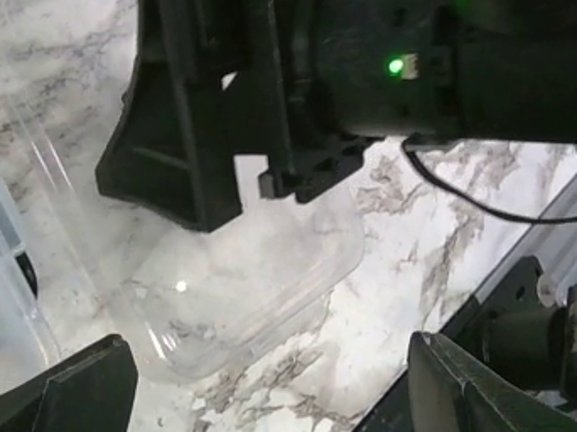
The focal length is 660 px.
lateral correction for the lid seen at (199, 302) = 4.7 cm left.
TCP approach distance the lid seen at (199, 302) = 13.5 cm.
